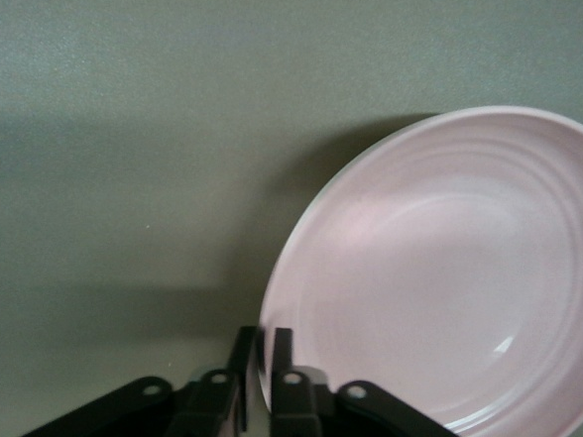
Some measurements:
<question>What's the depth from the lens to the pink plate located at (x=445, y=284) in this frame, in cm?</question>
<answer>It's about 18.9 cm away.</answer>
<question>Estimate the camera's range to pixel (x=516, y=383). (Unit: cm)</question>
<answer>It's about 20.3 cm away.</answer>
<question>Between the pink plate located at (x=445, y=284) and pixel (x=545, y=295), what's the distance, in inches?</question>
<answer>Estimated: 2.2 in.</answer>
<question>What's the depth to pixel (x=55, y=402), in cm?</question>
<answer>Roughly 20.3 cm.</answer>
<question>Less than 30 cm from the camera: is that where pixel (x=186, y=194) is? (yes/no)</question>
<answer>Yes</answer>
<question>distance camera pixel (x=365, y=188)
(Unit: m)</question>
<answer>0.164 m from the camera.</answer>
